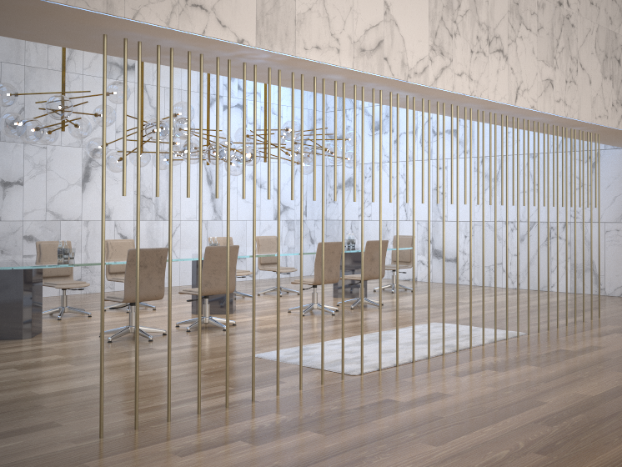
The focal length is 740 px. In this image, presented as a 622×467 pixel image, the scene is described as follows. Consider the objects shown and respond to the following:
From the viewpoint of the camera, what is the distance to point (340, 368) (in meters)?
6.52

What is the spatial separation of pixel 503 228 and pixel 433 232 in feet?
5.26

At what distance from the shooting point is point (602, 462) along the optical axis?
403 centimetres

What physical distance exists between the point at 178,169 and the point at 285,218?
2.92m

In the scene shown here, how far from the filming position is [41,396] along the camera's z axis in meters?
5.66

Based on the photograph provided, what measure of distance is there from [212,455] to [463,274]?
35.5 feet

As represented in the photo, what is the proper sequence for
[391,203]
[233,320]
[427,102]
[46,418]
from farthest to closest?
[391,203], [233,320], [427,102], [46,418]

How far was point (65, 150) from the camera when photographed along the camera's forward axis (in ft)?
41.4

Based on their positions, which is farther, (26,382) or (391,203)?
(391,203)

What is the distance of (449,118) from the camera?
14.6 metres

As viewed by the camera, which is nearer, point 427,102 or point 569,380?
point 569,380

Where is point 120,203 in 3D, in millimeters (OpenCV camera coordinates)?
(-3381, -548, 13357)

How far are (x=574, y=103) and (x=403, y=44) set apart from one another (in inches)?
128

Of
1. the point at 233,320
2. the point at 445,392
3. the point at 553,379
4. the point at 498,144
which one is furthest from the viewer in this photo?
the point at 498,144

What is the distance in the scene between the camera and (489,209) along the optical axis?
551 inches

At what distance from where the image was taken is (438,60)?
6545 millimetres

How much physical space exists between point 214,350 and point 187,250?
365 centimetres

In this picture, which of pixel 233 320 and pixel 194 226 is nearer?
pixel 233 320

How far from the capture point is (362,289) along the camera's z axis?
6279 mm

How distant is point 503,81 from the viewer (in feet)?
24.1

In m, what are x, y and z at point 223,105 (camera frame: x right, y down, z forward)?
(-1.77, -2.58, 14.92)

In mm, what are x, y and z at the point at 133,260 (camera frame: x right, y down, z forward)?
(-1874, 283, 7981)

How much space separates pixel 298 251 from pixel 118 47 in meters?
5.89
